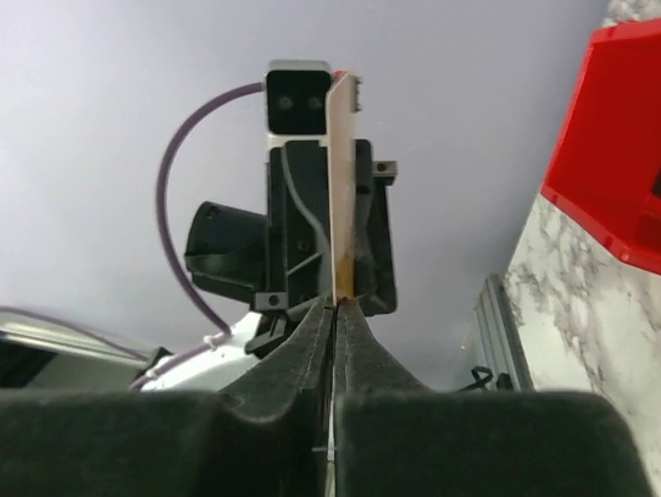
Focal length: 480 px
The spot at pixel x=610, y=51 appears at a camera distance of 0.31 m.
Along the camera's viewing axis, the spot at pixel x=351, y=362 is 0.09 m out.
By my estimate, the spot at pixel x=316, y=366 is 0.09 m from the camera.
distance from the spot at pixel x=621, y=313 to the spot at pixel x=232, y=471 is roughly 0.39 m
Looking at the spot at pixel x=39, y=340 and the spot at pixel x=621, y=313, the one further back is the spot at pixel x=39, y=340.
Comparing how far the spot at pixel x=494, y=15 and the spot at pixel x=232, y=471 are from the camera, the nearer is the spot at pixel x=232, y=471.
